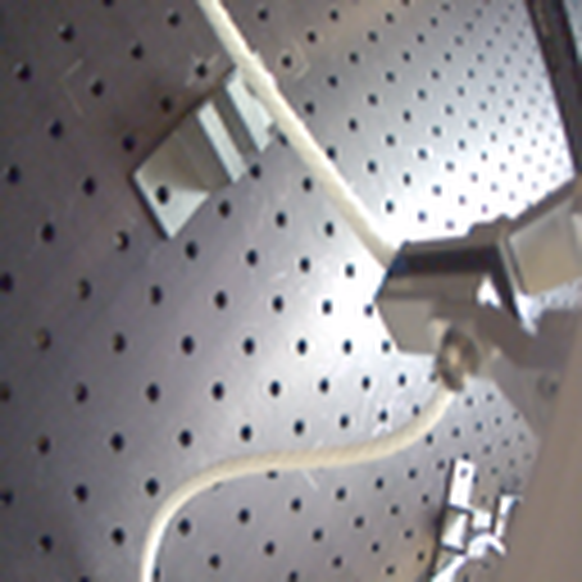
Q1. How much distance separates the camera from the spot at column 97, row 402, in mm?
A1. Around 200 millimeters

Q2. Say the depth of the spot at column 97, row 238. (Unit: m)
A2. Around 0.200 meters

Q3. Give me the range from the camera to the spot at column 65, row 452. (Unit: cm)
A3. Around 19.0 centimeters

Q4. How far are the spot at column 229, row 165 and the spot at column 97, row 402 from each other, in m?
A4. Around 0.099 meters

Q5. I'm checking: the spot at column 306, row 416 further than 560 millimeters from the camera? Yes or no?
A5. No

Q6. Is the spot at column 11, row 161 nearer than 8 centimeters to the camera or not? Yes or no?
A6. No

